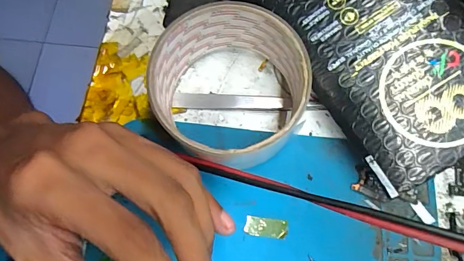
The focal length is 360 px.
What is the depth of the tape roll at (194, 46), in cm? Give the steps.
Endpoints: (230, 1), (230, 167)
True size ~ 9.4 cm
Apparent size = 167 - 1 = 166 px
Depth = focal length * true size / apparent size = 360 * 9.4 / 166 = 20.4 cm
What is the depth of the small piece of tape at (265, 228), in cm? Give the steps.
Endpoints: (244, 225), (288, 231)
True size ~ 2.5 cm
Apparent size = sqrt((288 - 244)**2 + (231 - 225)**2) = 44 px
Depth = focal length * true size / apparent size = 360 * 2.5 / 44 = 20.5 cm
